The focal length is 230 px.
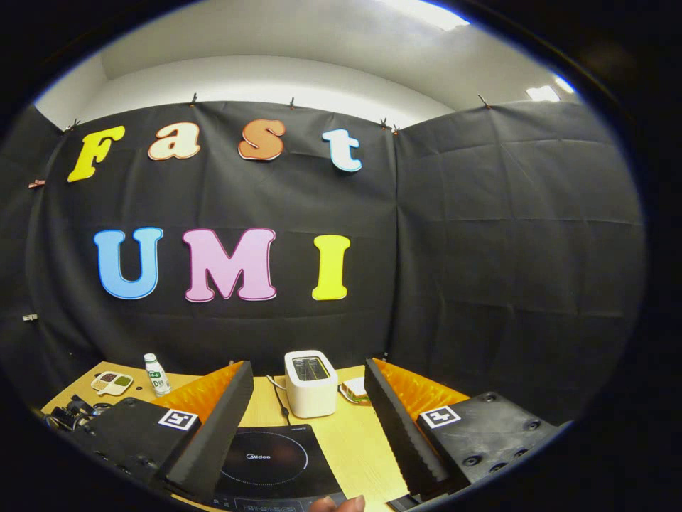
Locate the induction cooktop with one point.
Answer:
[271,466]

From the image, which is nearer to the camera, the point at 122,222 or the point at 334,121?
the point at 122,222

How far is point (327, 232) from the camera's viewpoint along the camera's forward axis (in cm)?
109.4

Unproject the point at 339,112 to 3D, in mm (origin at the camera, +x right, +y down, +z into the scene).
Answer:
(32, -1174, 1361)

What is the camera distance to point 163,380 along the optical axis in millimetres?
439

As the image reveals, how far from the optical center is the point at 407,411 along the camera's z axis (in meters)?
0.077

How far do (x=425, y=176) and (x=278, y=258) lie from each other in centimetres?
97.3

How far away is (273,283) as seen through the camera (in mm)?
950

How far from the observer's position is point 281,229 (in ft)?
3.267

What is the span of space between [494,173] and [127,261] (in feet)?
5.650

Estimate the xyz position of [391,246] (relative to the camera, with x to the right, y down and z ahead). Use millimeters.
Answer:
(284, -61, 1254)

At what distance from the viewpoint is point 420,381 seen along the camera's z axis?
10.6 centimetres

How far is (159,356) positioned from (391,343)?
1.177m

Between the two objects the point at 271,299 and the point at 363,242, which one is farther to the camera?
the point at 363,242

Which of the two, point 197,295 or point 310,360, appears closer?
point 310,360

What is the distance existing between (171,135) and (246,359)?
51.10 inches

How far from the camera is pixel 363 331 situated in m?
1.128

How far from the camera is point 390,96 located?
5.286ft
